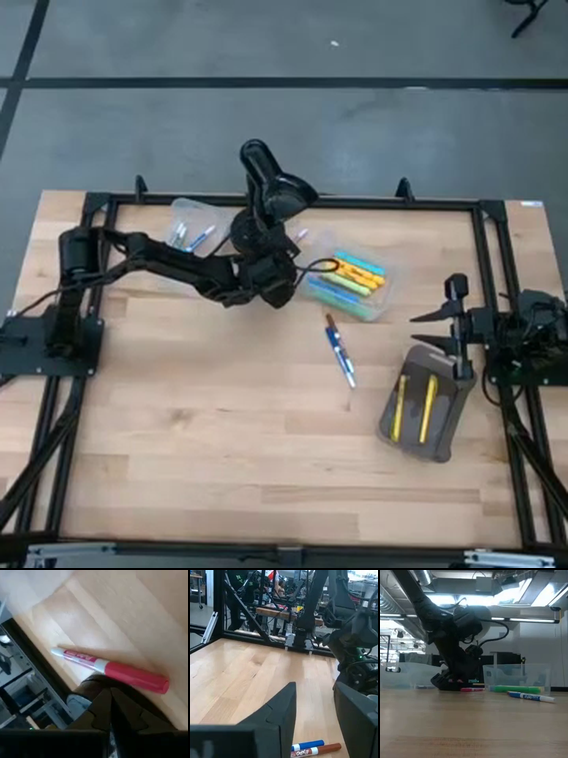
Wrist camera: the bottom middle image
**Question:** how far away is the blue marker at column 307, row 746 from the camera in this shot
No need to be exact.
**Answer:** 29 cm

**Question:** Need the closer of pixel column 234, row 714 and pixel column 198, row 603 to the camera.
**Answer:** pixel column 234, row 714

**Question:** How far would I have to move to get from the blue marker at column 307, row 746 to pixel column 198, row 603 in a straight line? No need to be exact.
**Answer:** 442 cm

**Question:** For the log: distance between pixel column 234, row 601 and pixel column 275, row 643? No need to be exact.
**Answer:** 25 cm

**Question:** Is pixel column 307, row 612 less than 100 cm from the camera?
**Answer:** yes

